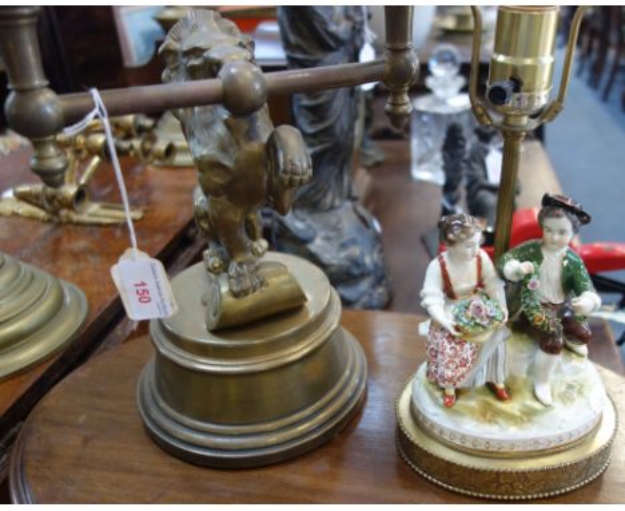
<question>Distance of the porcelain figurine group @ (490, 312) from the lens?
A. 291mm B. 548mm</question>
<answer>B. 548mm</answer>
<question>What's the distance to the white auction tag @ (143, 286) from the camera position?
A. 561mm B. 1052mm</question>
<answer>A. 561mm</answer>
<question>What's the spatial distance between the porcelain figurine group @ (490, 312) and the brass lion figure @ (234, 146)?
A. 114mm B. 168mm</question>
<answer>B. 168mm</answer>
